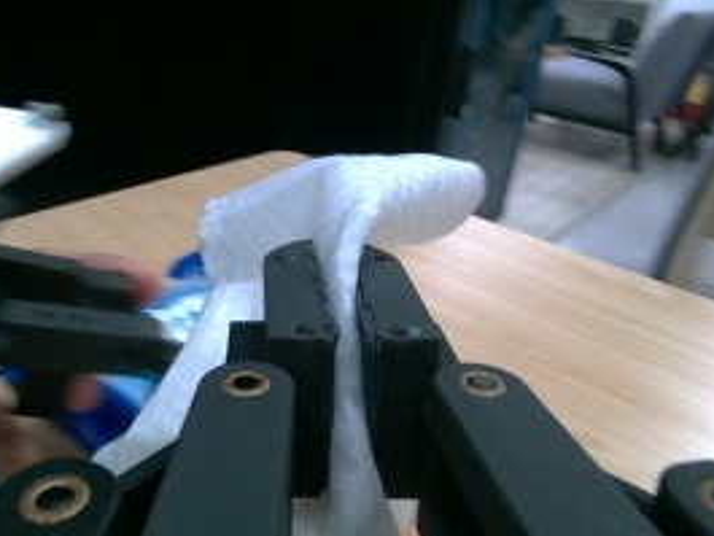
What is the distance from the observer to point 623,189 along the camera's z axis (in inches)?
114.14

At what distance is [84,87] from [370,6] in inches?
27.59

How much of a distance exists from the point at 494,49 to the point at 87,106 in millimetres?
1156

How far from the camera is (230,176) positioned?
2.103ft

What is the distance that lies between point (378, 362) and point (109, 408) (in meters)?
0.210

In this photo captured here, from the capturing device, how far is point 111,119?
1.180 m

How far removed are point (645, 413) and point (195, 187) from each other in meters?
0.445

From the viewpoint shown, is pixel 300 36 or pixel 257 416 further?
pixel 300 36

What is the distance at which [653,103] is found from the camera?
3.299 m

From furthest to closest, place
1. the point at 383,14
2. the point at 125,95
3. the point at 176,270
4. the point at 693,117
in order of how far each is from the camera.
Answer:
the point at 693,117
the point at 383,14
the point at 125,95
the point at 176,270

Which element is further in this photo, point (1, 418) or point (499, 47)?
point (499, 47)

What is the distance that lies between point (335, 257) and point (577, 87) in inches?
132.69

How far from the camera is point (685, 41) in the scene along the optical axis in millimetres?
3216

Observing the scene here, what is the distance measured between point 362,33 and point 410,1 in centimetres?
14.0

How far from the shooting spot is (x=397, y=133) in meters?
1.493

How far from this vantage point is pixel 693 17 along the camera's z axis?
316.5cm

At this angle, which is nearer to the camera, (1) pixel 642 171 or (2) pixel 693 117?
(1) pixel 642 171

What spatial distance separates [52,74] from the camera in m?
1.037

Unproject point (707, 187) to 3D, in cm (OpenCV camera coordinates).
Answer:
(83.8, -19.8, 153.2)

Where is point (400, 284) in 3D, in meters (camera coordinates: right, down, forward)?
(0.006, 0.002, 0.091)

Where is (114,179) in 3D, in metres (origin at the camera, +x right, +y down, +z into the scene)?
(-0.538, -0.197, 1.236)

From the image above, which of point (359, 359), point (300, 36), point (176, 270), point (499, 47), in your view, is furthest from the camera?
point (499, 47)

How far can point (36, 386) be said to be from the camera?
171 mm
